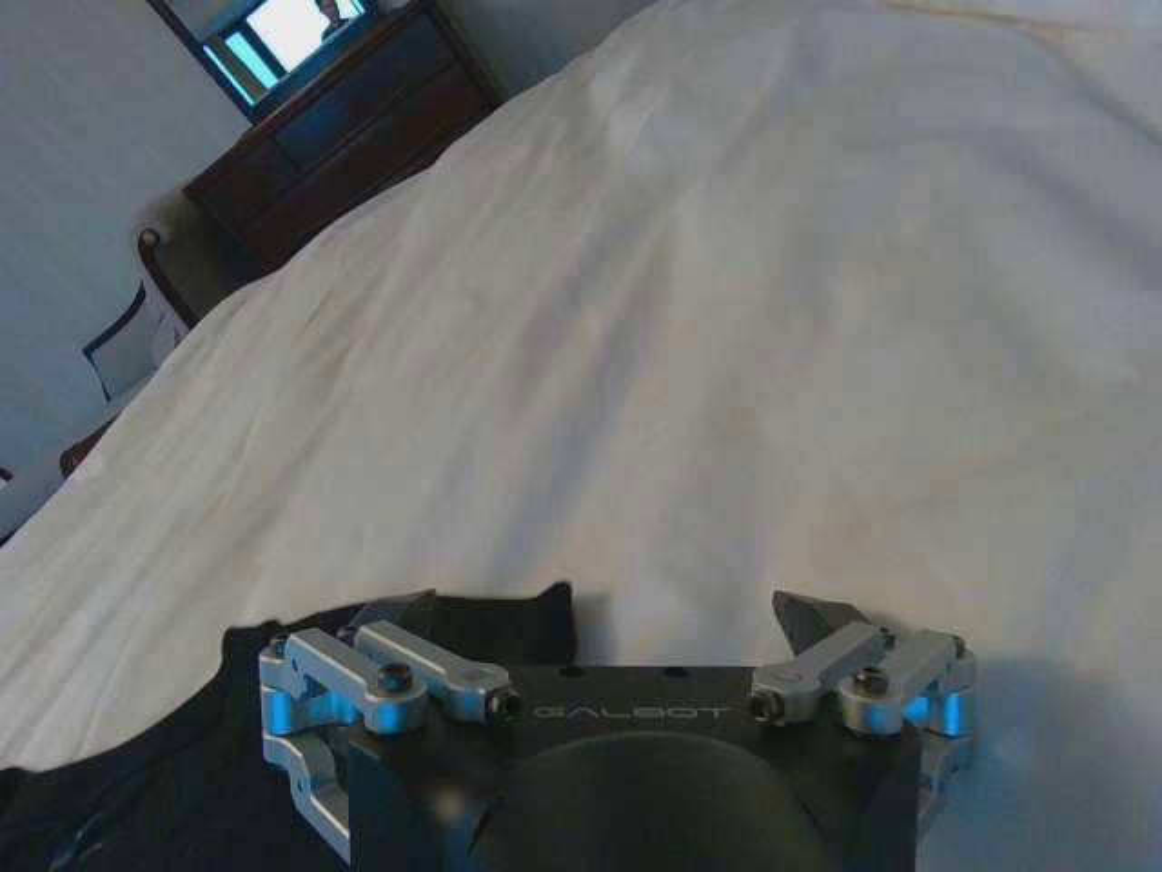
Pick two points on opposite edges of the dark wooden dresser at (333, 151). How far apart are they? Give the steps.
True span ≈ 112.4 cm
Opposite edges: (233, 237), (463, 42)
Apparent span = √((463 - 233)² + (237 - 42)²) = 302 px
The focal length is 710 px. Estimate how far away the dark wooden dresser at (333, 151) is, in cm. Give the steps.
Distance from the camera = focal length · true span / apparent span = 710 · 112.4 / 302 = 264.3 cm
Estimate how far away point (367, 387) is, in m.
0.52
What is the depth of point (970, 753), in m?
0.15
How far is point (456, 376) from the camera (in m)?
0.43
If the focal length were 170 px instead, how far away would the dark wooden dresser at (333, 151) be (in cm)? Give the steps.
Distance from the camera = focal length · true span / apparent span = 170 · 112.4 / 302 = 63.3 cm
